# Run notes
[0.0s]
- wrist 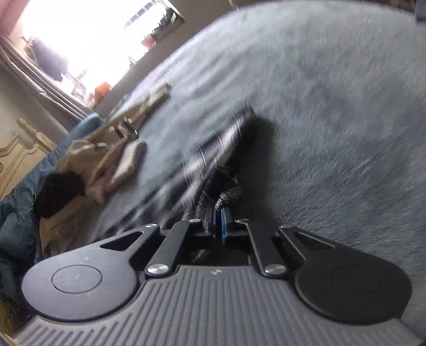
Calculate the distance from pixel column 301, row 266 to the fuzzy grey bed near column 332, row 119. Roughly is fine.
approximately 17 cm
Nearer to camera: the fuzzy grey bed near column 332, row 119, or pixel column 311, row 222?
pixel column 311, row 222
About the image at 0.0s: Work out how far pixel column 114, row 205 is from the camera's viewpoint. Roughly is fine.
approximately 39 cm
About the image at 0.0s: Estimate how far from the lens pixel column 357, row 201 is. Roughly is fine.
approximately 12 cm
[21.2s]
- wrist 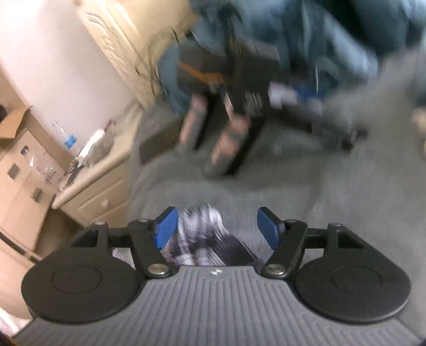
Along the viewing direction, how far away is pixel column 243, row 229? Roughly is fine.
approximately 20 cm
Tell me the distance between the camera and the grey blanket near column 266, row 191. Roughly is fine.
approximately 22 cm
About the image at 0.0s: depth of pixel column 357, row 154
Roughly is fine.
approximately 14 cm
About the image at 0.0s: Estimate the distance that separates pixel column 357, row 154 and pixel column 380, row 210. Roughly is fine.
approximately 6 cm
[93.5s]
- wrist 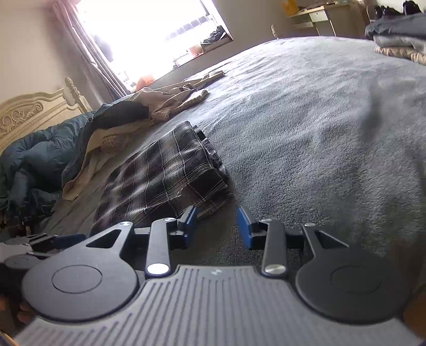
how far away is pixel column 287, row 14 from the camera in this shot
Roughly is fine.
approximately 156 cm
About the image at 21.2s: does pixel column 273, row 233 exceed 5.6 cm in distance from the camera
yes
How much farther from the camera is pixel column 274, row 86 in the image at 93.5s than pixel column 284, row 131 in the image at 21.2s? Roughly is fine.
14 cm
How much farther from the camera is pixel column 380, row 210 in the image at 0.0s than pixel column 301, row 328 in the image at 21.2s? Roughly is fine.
7 cm
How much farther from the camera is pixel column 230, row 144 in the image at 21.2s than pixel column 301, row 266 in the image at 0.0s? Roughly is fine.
17 cm
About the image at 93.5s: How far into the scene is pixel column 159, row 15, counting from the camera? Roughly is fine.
approximately 211 cm
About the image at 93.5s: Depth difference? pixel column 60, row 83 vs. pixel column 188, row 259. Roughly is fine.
approximately 146 cm
